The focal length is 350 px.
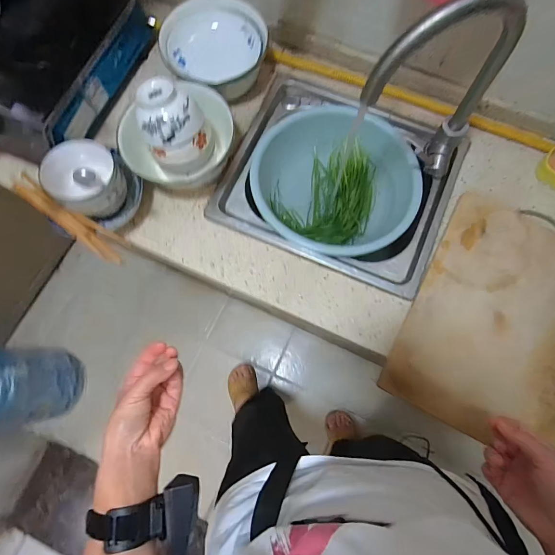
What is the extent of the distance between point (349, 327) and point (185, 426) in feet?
3.510

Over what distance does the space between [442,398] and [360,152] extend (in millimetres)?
518

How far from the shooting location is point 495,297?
0.588m

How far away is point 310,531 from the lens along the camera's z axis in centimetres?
29.4

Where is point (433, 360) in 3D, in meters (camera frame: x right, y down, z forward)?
(0.258, 0.137, 0.559)

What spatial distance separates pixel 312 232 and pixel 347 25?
0.434 metres

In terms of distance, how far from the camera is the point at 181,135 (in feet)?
1.851

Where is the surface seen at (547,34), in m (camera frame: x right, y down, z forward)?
(0.496, -0.446, 0.615)

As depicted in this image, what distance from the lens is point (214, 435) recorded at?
1379 mm

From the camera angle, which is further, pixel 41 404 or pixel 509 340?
pixel 41 404

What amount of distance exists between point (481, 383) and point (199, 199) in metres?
0.593

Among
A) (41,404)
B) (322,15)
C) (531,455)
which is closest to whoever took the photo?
(531,455)

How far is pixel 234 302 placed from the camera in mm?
1429

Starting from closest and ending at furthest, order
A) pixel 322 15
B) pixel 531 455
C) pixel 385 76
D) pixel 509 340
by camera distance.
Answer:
pixel 531 455, pixel 385 76, pixel 509 340, pixel 322 15

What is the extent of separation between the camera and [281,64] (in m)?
0.754

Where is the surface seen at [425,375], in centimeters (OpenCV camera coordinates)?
(24.1, 15.9, 55.3)

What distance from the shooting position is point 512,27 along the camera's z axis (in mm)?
416

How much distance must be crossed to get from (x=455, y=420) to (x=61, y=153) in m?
0.773

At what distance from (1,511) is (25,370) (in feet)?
1.928

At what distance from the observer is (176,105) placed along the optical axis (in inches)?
21.74

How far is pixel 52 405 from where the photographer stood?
1.225m

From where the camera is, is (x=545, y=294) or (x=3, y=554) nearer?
(x=545, y=294)

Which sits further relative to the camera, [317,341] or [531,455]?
[317,341]
